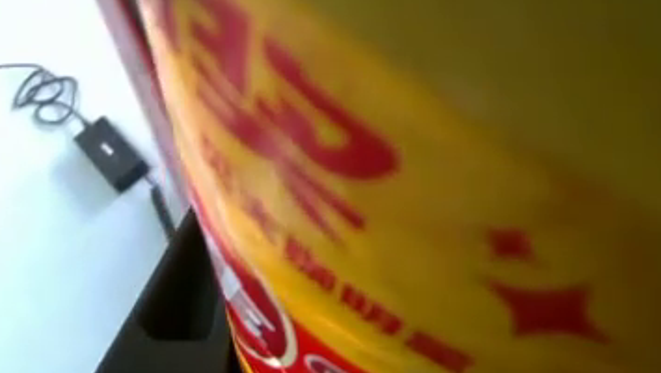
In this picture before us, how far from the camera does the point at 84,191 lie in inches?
60.65

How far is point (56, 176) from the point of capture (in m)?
1.581

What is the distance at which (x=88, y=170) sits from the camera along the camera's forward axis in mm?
1564

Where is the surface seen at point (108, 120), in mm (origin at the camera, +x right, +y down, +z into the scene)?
(-577, -173, 1594)

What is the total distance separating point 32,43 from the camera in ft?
5.821

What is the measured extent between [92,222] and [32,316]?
24.8 cm

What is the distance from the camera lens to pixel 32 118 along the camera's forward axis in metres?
1.687

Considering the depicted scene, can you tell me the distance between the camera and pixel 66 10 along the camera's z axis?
1.789m

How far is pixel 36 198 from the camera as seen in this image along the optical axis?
1.564 meters

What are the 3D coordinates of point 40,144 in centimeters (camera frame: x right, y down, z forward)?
(-77.8, -11.2, 163.9)

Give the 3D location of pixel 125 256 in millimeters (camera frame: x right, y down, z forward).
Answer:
(-477, 164, 1430)

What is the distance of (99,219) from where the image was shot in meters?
1.494

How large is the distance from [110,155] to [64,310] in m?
0.396

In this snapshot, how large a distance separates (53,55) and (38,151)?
0.997ft

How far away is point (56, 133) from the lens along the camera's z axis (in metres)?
1.644
